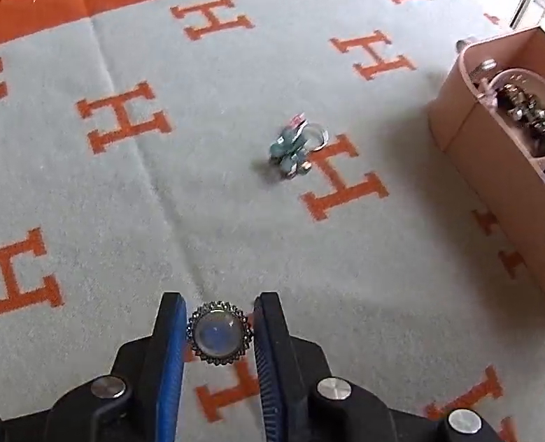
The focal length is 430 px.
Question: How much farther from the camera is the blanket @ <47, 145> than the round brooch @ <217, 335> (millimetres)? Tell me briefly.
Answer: 92 mm, approximately.

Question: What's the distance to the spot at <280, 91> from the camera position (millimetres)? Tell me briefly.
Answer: The spot at <280, 91> sits about 251 mm away.

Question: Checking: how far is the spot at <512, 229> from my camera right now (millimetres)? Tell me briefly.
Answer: Maybe 219 mm.

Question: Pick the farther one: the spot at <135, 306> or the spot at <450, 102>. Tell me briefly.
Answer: The farther one is the spot at <450, 102>.

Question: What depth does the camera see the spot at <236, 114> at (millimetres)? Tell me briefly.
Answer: It's roughly 239 mm from the lens.

